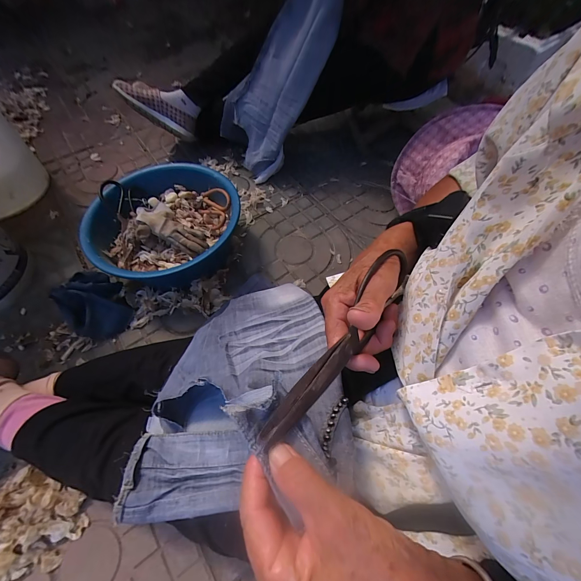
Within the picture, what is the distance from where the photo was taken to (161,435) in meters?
0.339

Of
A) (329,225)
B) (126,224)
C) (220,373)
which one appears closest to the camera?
(220,373)

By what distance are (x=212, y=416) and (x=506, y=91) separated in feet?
4.095

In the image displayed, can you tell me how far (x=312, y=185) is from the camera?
2.659 ft

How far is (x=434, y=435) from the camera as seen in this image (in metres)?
0.180

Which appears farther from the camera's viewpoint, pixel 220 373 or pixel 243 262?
pixel 243 262

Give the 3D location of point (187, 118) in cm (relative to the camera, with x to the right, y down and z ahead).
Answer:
(-28.9, -48.1, 79.5)

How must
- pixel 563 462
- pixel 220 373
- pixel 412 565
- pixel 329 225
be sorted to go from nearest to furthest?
pixel 563 462 → pixel 412 565 → pixel 220 373 → pixel 329 225

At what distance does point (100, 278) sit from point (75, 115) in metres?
0.797

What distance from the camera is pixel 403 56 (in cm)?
64.1

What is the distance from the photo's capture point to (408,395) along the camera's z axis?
206 millimetres

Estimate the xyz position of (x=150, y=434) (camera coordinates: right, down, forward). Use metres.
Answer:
(-0.169, 0.173, 0.342)

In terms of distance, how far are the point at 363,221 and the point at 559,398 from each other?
666 millimetres

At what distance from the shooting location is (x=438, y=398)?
0.615ft

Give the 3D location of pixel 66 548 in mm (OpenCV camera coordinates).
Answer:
(-361, 415, 456)

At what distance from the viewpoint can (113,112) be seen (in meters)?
1.009

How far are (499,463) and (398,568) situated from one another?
75mm

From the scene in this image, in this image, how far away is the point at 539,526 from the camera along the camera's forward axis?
13.8cm

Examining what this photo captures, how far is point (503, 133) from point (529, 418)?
223 mm

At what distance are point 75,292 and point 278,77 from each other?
624 millimetres

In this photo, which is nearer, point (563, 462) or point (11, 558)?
point (563, 462)

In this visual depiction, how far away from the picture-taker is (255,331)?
14.38 inches

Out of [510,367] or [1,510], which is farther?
[1,510]
